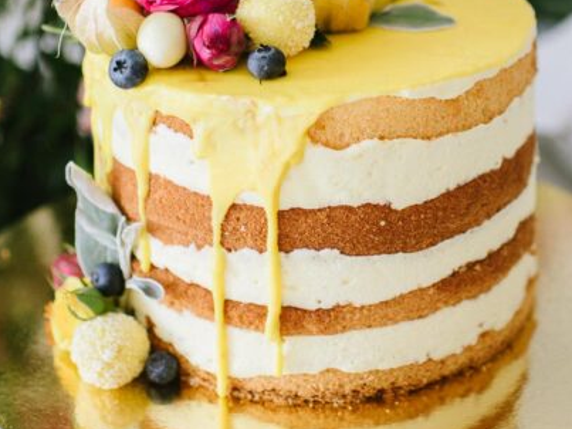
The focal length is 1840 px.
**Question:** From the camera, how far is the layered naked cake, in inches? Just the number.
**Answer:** 28.1

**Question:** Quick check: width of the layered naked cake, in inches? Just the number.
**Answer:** 6.7

